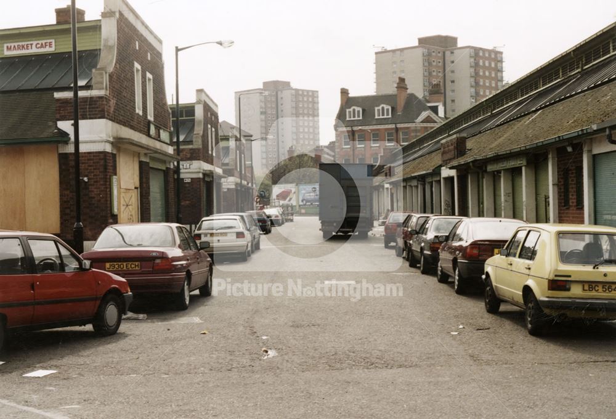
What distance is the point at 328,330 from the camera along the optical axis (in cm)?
910

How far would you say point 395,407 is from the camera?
17.5 feet

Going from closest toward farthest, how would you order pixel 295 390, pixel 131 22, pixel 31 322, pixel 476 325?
1. pixel 295 390
2. pixel 31 322
3. pixel 476 325
4. pixel 131 22

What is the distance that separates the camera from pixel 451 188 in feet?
115

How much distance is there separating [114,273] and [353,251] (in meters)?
15.9

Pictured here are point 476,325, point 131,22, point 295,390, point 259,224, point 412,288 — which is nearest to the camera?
point 295,390

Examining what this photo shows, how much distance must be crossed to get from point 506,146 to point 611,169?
19.1 feet

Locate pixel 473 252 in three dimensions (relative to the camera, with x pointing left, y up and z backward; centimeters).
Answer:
(-324, -84, -1245)

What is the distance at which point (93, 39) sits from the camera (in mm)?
27531

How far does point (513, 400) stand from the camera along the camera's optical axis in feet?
18.1

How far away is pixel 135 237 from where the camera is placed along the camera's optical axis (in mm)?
11500

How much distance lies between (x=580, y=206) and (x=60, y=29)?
23050 millimetres

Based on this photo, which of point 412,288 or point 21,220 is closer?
point 412,288

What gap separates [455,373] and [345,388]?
4.18ft

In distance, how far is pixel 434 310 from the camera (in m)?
11.0

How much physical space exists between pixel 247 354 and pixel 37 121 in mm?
18315

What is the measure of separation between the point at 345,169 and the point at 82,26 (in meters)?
13.9

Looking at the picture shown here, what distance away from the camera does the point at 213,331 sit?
30.1ft

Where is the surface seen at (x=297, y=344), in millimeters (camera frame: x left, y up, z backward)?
(129, -1719, -8094)

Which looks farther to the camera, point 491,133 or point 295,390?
point 491,133

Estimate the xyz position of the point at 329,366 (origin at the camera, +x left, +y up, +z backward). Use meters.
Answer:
(-0.24, -1.70, -6.88)

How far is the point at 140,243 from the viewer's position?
11.4 meters

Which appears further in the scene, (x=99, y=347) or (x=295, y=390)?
(x=99, y=347)
